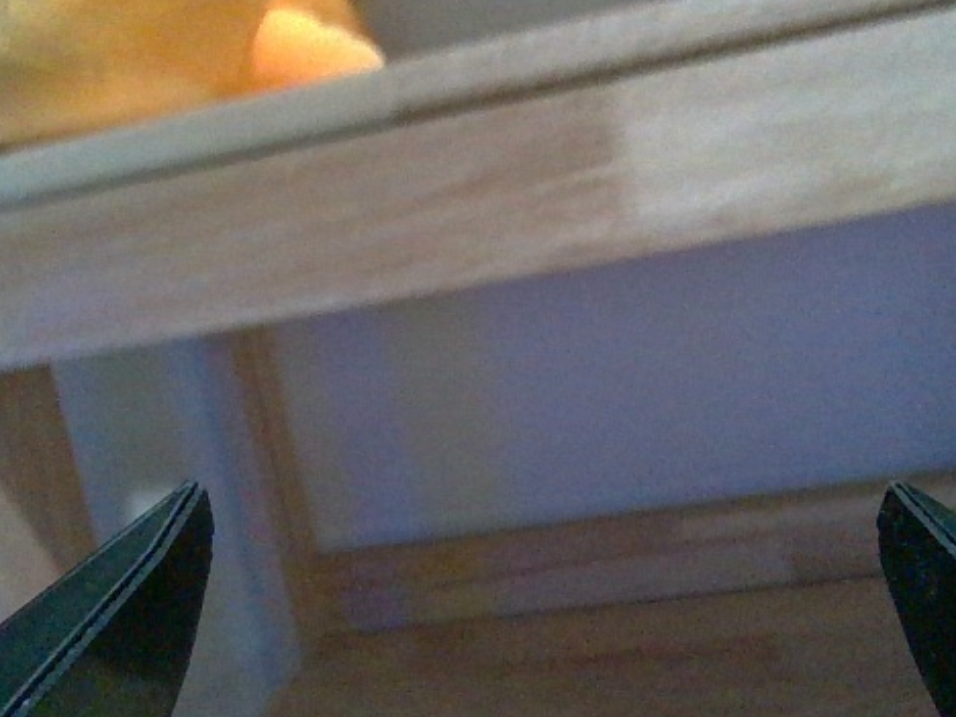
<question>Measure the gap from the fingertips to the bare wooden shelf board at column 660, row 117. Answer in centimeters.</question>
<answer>About 16.0 cm straight-line.</answer>
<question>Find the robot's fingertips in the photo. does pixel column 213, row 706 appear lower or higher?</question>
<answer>In the photo, pixel column 213, row 706 appears lower than the robot's fingertips.</answer>
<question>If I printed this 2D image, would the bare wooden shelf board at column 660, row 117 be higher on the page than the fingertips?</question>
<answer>Yes.</answer>
